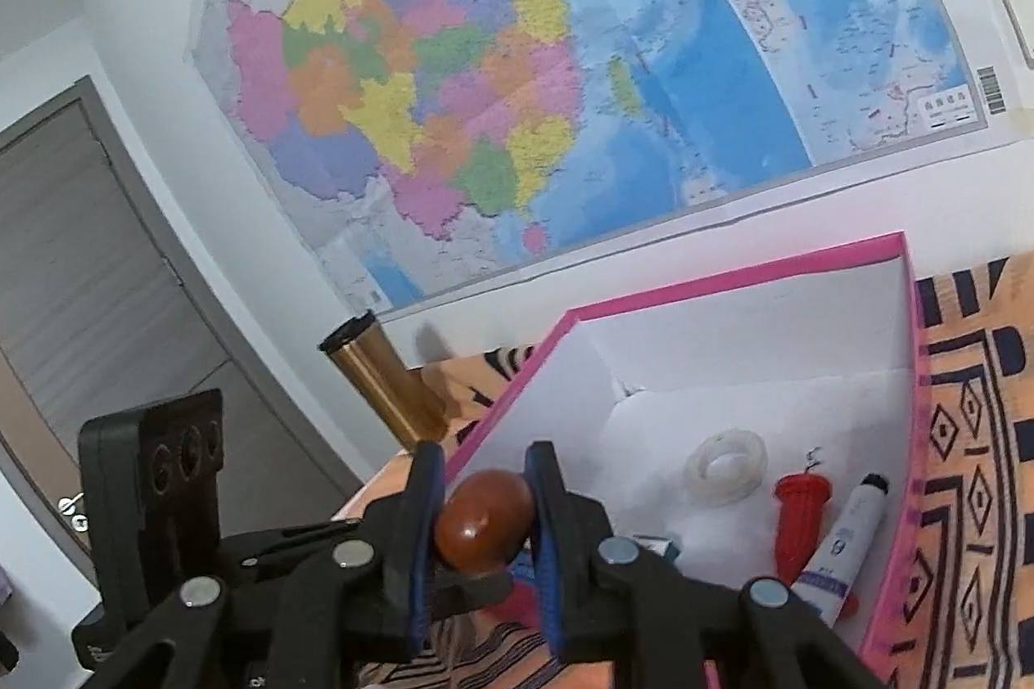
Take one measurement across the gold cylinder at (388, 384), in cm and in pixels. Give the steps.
Real size ~ 6.9 cm
Edge pixels: (367, 403), (407, 368)
Size in pixels = sqrt((407 - 367)**2 + (403 - 368)**2) = 53 px
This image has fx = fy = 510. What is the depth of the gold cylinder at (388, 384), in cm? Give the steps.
Distance = focal length * real size / size in pixels = 510 * 6.9 / 53 = 66.4 cm
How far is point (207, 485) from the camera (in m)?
0.181
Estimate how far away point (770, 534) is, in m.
0.244
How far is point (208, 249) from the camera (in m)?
1.389
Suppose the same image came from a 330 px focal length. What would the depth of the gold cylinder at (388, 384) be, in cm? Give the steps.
Distance = focal length * real size / size in pixels = 330 * 6.9 / 53 = 43.0 cm
